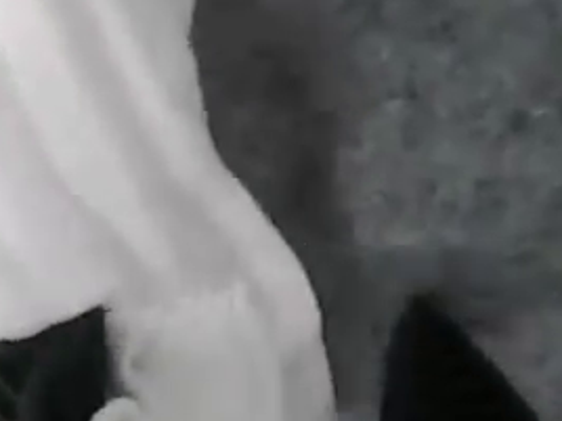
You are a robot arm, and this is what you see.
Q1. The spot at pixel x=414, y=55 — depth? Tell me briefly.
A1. Maybe 10 centimeters.

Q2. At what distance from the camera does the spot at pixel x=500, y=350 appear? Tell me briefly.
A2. 12 centimeters from the camera.

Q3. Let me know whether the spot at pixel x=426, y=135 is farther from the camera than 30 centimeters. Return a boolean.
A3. False

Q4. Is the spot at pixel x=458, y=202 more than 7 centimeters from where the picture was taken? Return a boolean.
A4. True

